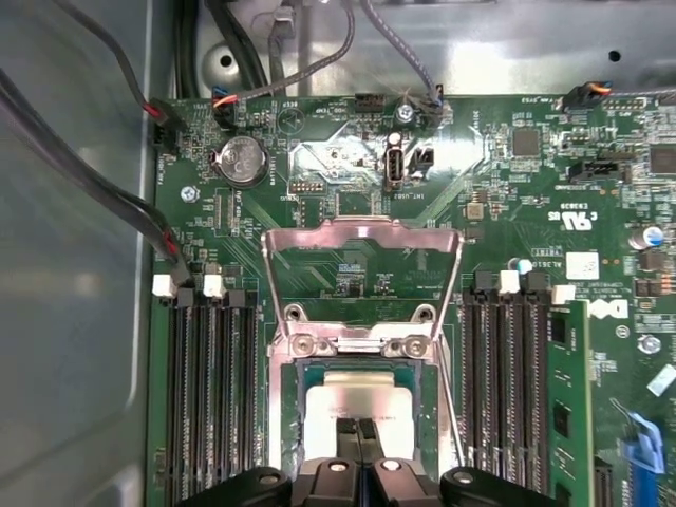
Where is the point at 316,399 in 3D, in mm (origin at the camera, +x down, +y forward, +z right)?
(57, 168, -9)

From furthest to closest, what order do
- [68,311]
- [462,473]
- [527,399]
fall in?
[527,399] → [68,311] → [462,473]

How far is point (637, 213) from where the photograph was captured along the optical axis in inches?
6.94

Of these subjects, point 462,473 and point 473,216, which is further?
point 473,216

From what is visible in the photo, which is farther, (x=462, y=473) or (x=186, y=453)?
(x=186, y=453)

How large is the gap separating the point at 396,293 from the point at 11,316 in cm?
13.1

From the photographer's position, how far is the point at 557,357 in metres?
0.161

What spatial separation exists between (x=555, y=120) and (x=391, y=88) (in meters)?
0.074

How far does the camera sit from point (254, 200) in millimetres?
183

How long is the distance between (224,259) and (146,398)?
0.224ft

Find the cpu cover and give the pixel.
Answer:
(318, 236)

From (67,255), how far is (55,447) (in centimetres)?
6.0

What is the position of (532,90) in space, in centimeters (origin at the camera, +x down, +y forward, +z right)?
(-8.0, 19.6, 9.2)

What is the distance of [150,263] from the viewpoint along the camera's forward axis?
0.595ft

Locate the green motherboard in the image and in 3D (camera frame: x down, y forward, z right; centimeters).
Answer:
[496, 180], at (-3.4, 18.0, 6.8)

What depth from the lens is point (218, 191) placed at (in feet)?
0.604

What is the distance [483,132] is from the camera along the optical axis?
0.181m

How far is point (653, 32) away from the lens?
0.195 m

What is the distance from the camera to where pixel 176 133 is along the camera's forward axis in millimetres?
186
